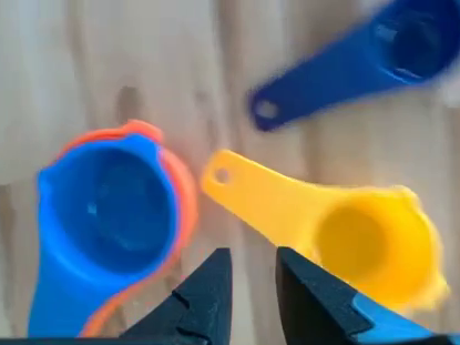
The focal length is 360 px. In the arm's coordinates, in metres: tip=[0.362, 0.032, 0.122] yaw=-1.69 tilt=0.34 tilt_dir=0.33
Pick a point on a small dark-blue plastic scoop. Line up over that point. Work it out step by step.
Small dark-blue plastic scoop: at (371, 60)
Where the gripper would land: (267, 225)
Offset right in the picture ≈ 0.057 m
Offset up in the picture ≈ 0.091 m
Picture right, in the arm's axes = (cos(yaw), sin(yaw)) = (cos(-1.69), sin(-1.69)) = (-0.119, -0.993)
Picture up, in the arm's axes = (-sin(yaw), cos(yaw)) = (0.993, -0.119)
Move = offset right × picture right + offset up × picture up = 0.057 × (-0.119, -0.993) + 0.091 × (0.993, -0.119) = (0.084, -0.067) m
Goal = tip + move = (0.362, 0.032) + (0.084, -0.067) = (0.446, -0.035) m
Distance to move = √(0.084² + (-0.067)²) = 0.107 m
Lined up before moving (within 0.02 m)? 0.107 ≥ 0.02, so no
